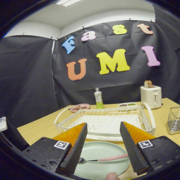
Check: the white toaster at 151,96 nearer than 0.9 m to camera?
Yes.
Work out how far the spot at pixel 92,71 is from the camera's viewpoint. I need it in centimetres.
I'd estimate 92.0 cm.
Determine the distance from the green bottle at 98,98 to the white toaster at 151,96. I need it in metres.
Approximately 0.398 m.
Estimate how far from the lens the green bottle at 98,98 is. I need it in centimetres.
Depth: 64.2 cm.
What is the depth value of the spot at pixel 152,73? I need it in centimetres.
65.3 cm, roughly.
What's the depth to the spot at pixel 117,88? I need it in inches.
I'd estimate 32.4 in.
